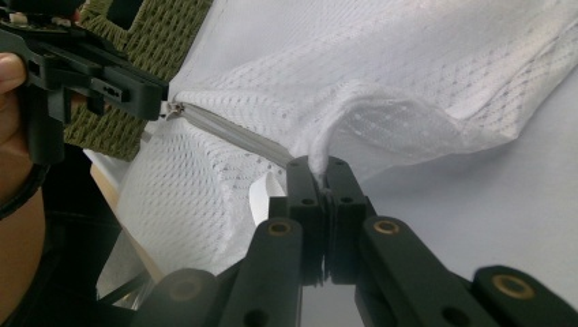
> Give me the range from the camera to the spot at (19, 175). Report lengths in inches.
10.2
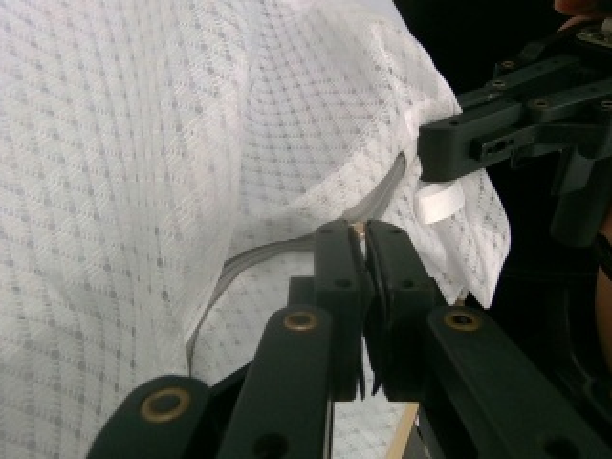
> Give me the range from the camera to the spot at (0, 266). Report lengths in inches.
4.7
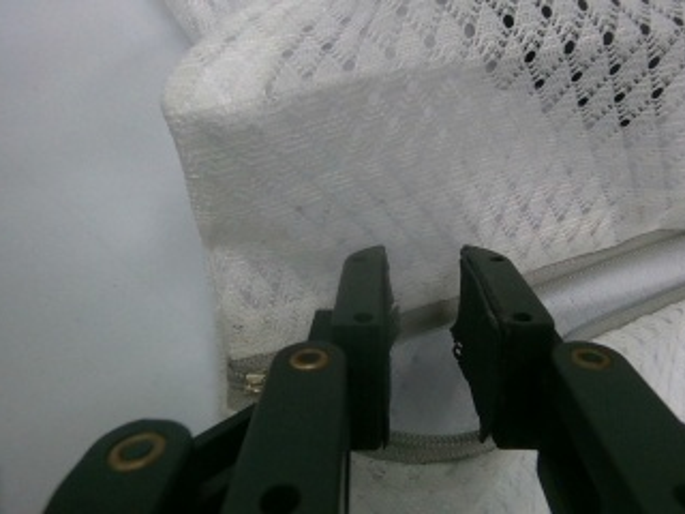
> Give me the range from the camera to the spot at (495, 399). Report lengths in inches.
3.0
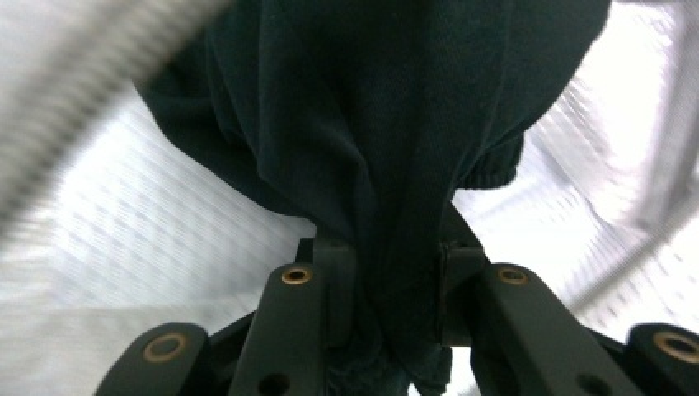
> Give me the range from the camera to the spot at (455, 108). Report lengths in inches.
2.6
